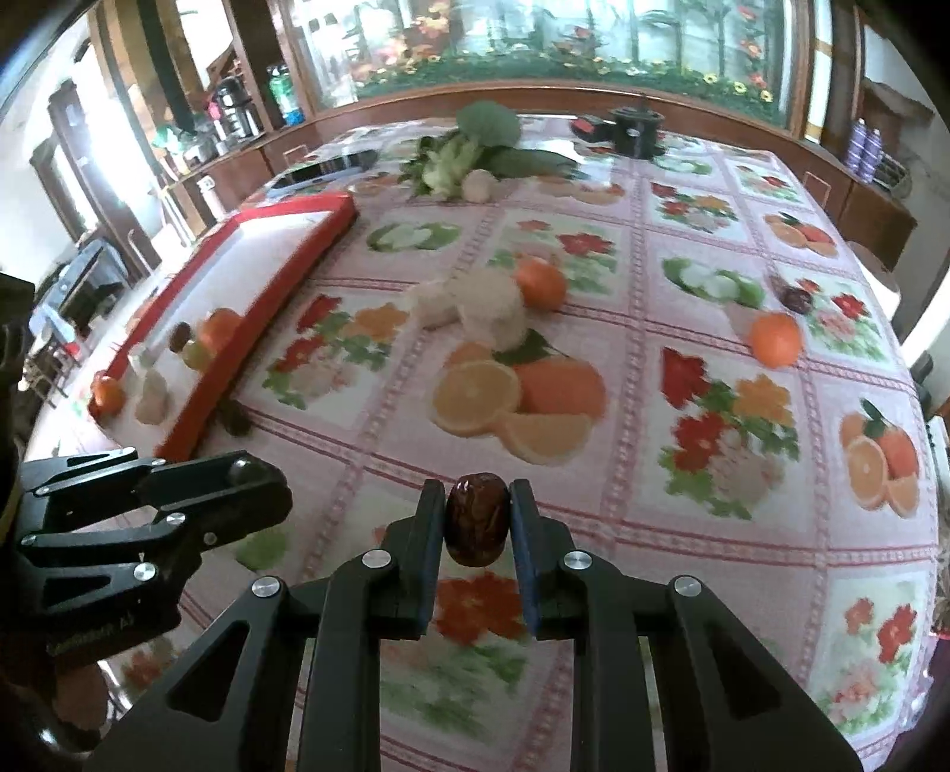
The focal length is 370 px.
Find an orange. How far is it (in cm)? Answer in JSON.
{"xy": [473, 392], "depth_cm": 18.9}
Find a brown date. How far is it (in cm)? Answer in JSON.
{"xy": [480, 499], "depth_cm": 11.1}
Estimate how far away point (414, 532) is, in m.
0.090
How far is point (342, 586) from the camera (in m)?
0.068
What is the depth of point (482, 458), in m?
0.168
